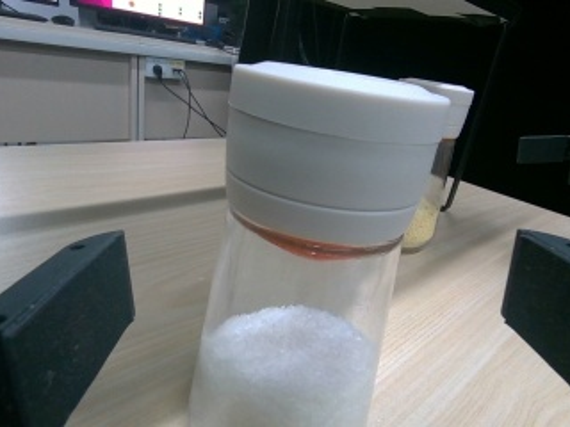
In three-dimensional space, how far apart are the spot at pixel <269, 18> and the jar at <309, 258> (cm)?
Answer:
150.3
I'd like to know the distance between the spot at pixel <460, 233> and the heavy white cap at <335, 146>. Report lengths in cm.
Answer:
44.3
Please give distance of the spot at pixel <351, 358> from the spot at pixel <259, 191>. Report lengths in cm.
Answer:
6.9
